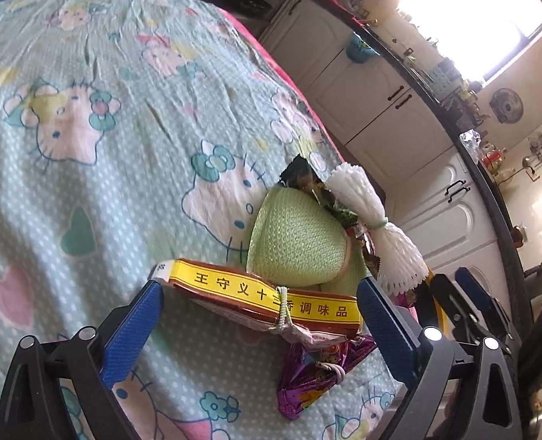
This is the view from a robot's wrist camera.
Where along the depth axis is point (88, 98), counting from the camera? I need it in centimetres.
14.5 cm
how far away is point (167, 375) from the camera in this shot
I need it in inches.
4.2 in
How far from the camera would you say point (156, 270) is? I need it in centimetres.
11.7 cm
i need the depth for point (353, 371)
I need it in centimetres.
18.4 cm
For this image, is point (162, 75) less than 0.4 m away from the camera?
Yes
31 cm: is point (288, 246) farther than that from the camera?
No
